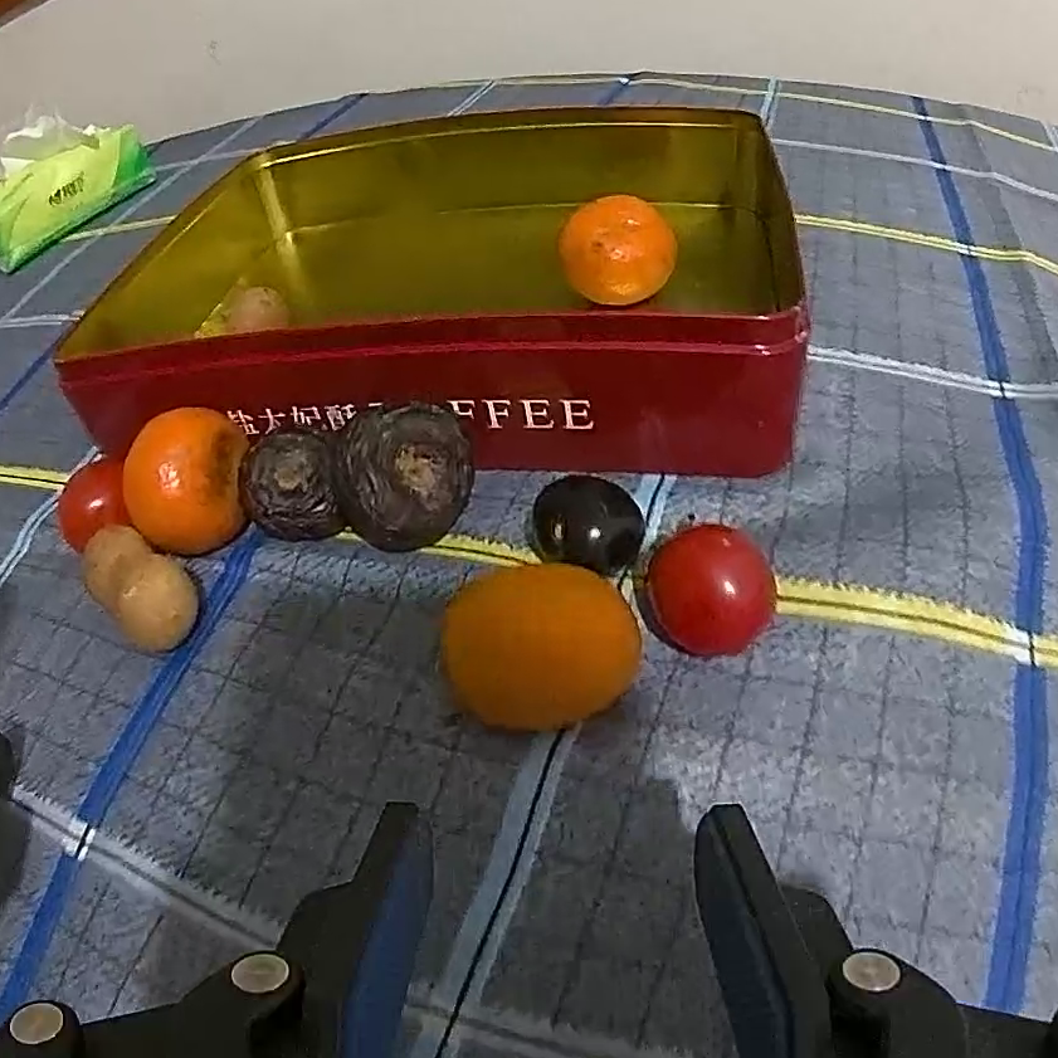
Excluding the object nearer the left edge of the view, which one remains, the small dark fruit at (401, 462) or the orange at (618, 252)?
(a) the orange (b) the small dark fruit
Answer: a
If the camera image were flipped horizontally, on which side of the small dark fruit at (401, 462) would the orange at (618, 252) appear, left or right?
(a) left (b) right
Answer: a
In a nearest-first ordering of the orange at (618, 252) and the yellow-orange fruit at (541, 643) by distance from the camera, would placing the yellow-orange fruit at (541, 643) second be correct or wrong?
(a) wrong (b) correct
Answer: a
